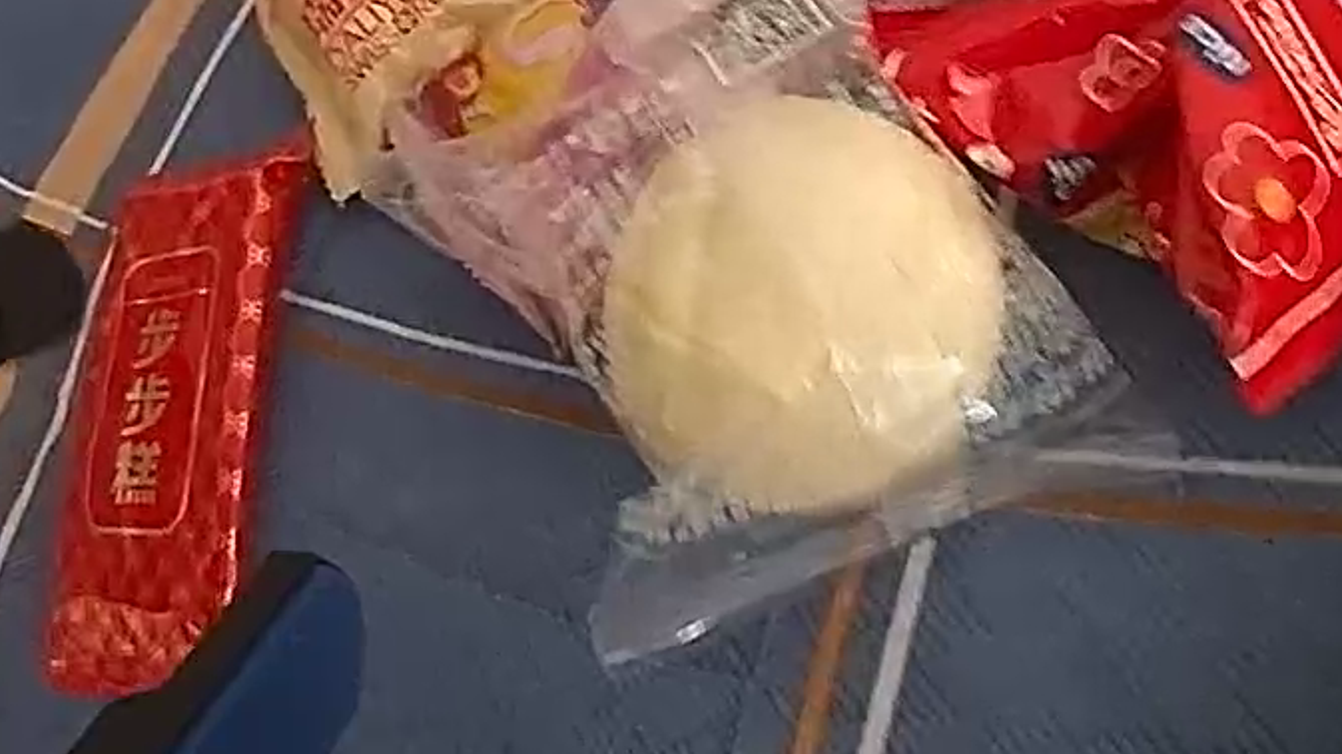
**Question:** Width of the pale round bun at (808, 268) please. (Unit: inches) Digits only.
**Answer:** 2.2

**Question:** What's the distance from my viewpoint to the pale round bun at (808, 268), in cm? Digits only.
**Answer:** 15.3

